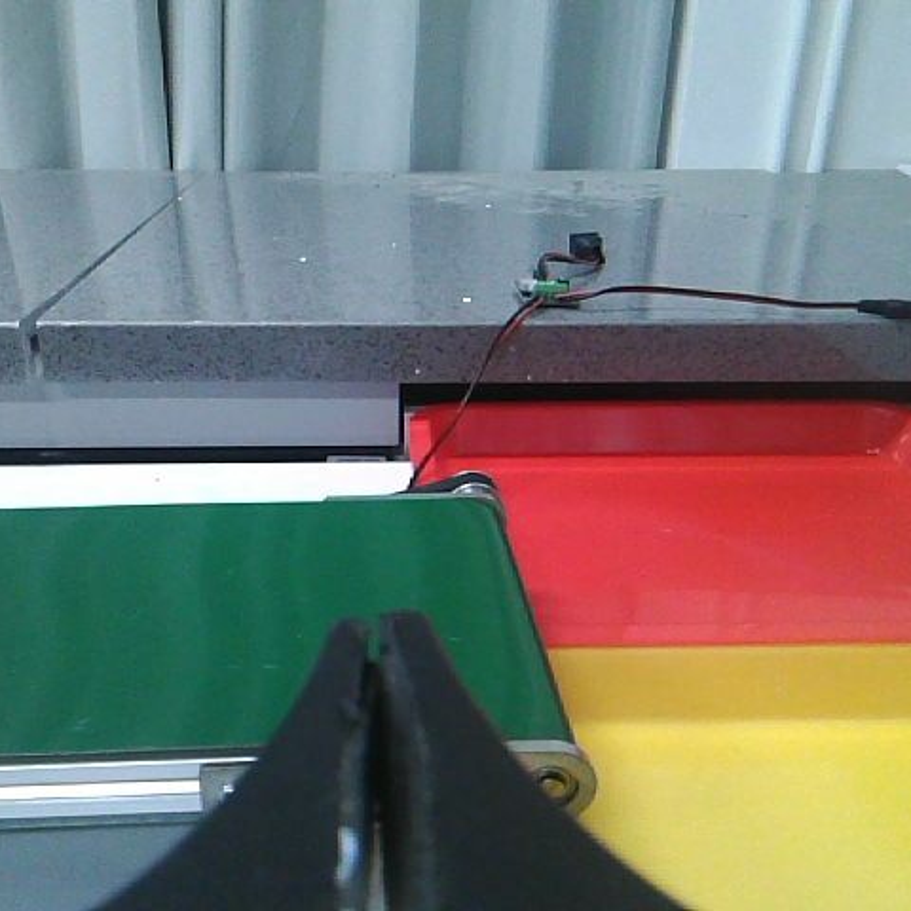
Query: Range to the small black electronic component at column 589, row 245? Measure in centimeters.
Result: 70.1cm.
